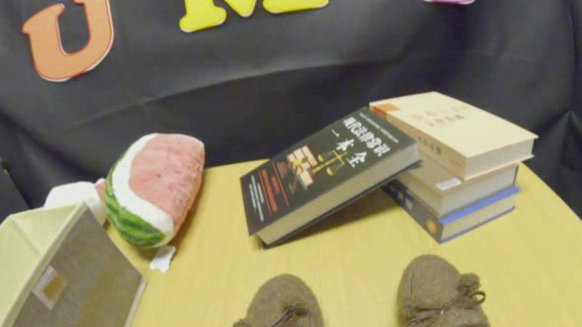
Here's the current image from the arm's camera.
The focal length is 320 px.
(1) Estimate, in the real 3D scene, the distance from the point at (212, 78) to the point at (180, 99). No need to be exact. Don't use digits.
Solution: ten centimetres
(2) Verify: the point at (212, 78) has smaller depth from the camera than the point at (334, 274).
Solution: no
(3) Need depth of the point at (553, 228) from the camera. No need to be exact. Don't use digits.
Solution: thirty-six centimetres
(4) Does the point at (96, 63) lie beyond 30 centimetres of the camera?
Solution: yes
